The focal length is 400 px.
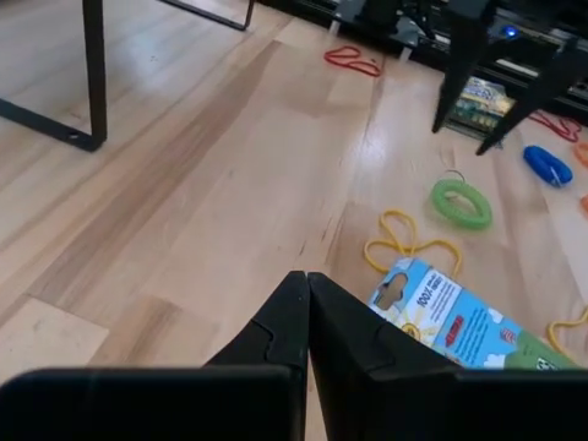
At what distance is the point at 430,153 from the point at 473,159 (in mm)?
51

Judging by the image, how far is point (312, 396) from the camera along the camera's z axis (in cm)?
18.6

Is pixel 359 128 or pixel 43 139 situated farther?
pixel 359 128

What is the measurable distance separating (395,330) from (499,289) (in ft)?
0.796

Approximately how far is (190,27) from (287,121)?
19.7cm

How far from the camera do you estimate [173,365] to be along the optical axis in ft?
0.579

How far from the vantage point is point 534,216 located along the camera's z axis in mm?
364

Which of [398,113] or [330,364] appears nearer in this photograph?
[330,364]

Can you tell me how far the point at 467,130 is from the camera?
1.486ft

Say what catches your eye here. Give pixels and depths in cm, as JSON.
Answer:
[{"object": "box", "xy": [462, 321], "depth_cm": 21.1}]

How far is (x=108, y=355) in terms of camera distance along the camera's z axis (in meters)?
0.171

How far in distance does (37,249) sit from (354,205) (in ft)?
0.681

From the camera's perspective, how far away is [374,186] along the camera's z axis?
1.067ft

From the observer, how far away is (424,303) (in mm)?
213

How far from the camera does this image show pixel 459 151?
0.415m

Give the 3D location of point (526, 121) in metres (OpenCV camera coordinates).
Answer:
(0.300, -0.128, 0.529)

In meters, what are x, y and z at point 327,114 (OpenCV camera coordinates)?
(0.032, -0.103, 0.389)

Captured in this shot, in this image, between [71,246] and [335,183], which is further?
[335,183]
